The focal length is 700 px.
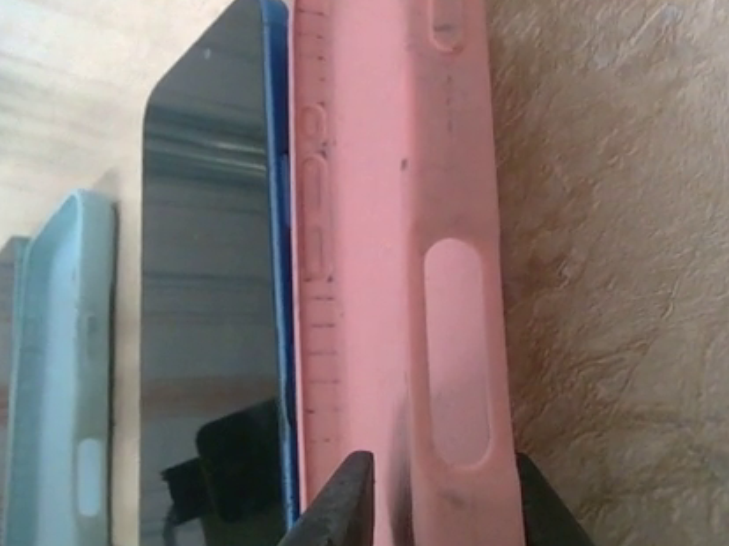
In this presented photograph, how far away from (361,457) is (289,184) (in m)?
0.072

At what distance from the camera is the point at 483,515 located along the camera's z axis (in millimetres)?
67

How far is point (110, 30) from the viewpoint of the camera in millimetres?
285

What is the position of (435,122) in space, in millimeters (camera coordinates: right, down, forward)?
(8, -16, 75)

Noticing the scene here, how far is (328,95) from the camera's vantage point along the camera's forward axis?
0.143m

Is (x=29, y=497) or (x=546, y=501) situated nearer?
(x=546, y=501)

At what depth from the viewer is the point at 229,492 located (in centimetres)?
15.1

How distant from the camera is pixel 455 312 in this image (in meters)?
0.072

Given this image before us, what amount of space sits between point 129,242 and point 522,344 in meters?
0.166

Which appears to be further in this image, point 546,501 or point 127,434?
point 127,434

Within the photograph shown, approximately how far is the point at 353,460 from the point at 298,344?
0.047m

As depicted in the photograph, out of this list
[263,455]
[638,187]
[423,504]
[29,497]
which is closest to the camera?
[423,504]

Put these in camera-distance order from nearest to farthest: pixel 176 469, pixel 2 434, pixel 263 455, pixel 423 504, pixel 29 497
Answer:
pixel 423 504
pixel 263 455
pixel 176 469
pixel 29 497
pixel 2 434

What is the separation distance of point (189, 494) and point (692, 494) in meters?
0.119

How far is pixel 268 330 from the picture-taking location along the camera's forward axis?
144 millimetres

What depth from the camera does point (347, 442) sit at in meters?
0.123

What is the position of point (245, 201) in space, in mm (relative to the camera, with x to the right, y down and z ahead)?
(-26, -16, 157)

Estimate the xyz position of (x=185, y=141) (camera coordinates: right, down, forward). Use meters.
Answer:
(-0.047, -0.035, 0.189)

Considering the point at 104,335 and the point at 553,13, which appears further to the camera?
the point at 104,335

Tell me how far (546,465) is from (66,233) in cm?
22.6

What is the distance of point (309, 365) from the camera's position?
132mm

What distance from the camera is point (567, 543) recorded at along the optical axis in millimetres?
68
